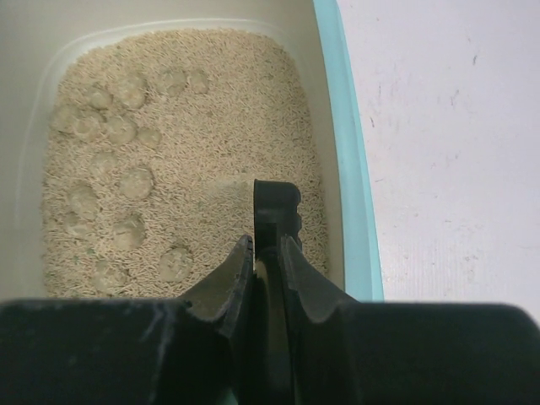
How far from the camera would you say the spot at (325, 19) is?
It's roughly 22.5 centimetres from the lens.
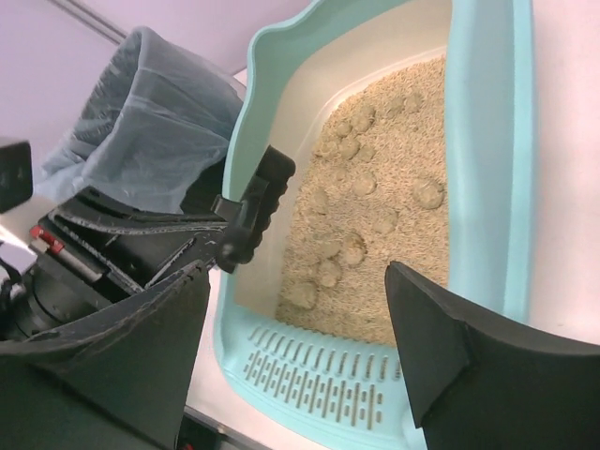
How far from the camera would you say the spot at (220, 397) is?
It's roughly 53.7 centimetres from the lens.
